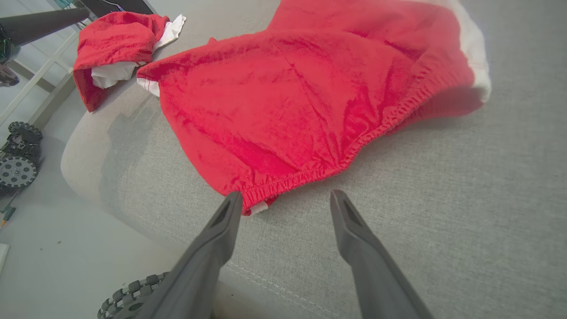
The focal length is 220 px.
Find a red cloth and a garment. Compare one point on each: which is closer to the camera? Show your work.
Red cloth: at (118, 39), depth ≈ 39.6 cm
Garment: at (282, 95), depth ≈ 20.8 cm
Comparison: 20.8 < 39.6
Closer: garment
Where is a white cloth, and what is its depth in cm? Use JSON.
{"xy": [111, 73], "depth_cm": 40.4}
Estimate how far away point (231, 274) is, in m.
0.181
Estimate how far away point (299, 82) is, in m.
0.202
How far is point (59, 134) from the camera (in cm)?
144.1
